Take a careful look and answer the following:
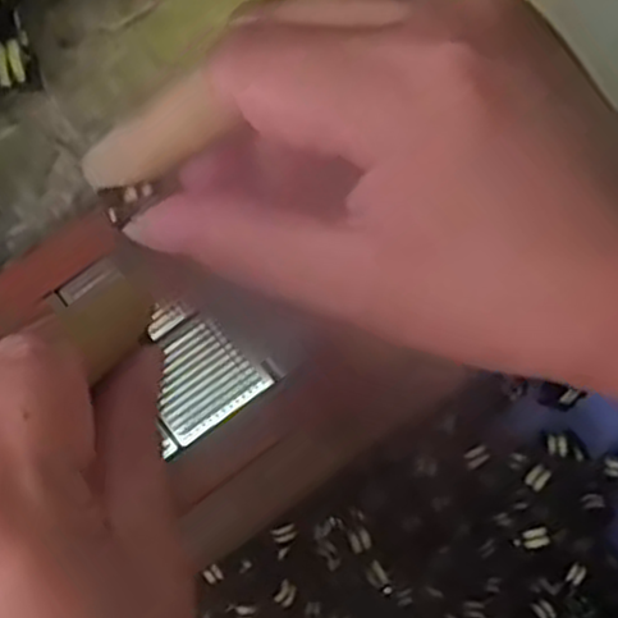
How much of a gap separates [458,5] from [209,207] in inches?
2.44

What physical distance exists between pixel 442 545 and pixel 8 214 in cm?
21.7

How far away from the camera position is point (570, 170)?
197 mm

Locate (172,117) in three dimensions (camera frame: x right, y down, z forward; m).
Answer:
(-0.030, -0.039, 0.211)

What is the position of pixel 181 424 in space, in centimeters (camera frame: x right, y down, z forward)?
(-3.1, 2.8, 23.1)

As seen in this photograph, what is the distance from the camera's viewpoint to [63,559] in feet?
0.50

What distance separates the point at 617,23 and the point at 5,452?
21.6 centimetres

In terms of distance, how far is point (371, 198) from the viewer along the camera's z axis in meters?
0.20

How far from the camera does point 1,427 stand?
0.530ft

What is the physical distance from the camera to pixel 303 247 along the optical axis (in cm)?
21.4

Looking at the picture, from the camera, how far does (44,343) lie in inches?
7.02

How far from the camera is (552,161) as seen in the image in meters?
0.20

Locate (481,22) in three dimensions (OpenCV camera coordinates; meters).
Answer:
(0.030, -0.051, 0.197)

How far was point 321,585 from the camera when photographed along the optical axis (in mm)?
340

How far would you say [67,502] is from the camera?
159 mm
